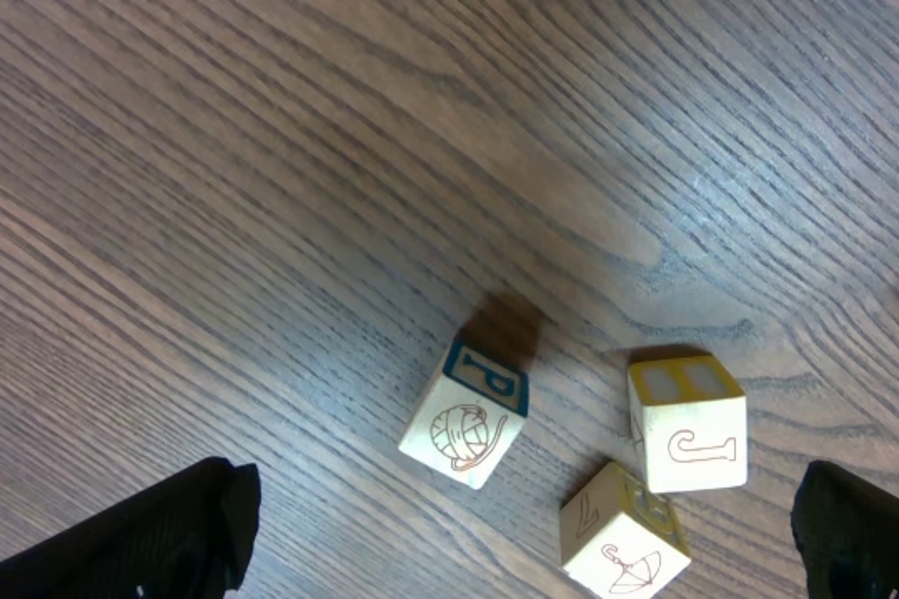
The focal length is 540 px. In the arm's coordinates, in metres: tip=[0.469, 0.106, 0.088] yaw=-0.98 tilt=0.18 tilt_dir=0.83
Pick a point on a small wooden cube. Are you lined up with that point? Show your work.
Small wooden cube: pixel (471, 413)
Where the gripper would land: (513, 323)
Error right in the picture: about -0.011 m
Error up in the picture: about -0.018 m
Picture right, in the arm's axes = (cos(yaw), sin(yaw)) = (cos(-0.98), sin(-0.98)) = (0.557, -0.830)
Picture up, in the arm's axes = (-sin(yaw), cos(yaw)) = (0.830, 0.557)
Move = error right * picture right + error up * picture up = -0.011 * (0.557, -0.830) + (-0.018) * (0.830, 0.557) = (-0.021, -0.001) m
Goal = tip + move = (0.469, 0.106) + (-0.021, -0.001) = (0.448, 0.105) m
Distance to move = sqrt((-0.021)^2 + (-0.001)^2) = 0.021 m
Lined up (within 0.02 m)? 0.021 >= 0.02, so no
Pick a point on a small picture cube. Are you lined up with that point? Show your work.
Small picture cube: pixel (686, 393)
Where the gripper would land: (513, 323)
Error right in the picture: about 0.053 m
Error up in the picture: about -0.011 m
Picture right, in the arm's axes = (cos(yaw), sin(yaw)) = (cos(-0.98), sin(-0.98)) = (0.557, -0.830)
Picture up, in the arm's axes = (-sin(yaw), cos(yaw)) = (0.830, 0.557)
Move = error right * picture right + error up * picture up = 0.053 * (0.557, -0.830) + (-0.011) * (0.830, 0.557) = (0.020, -0.050) m
Goal = tip + move = (0.469, 0.106) + (0.020, -0.050) = (0.489, 0.056) m
Distance to move = sqrt(0.020^2 + (-0.050)^2) = 0.054 m
Lined up (within 0.02 m)? 0.054 >= 0.02, so no
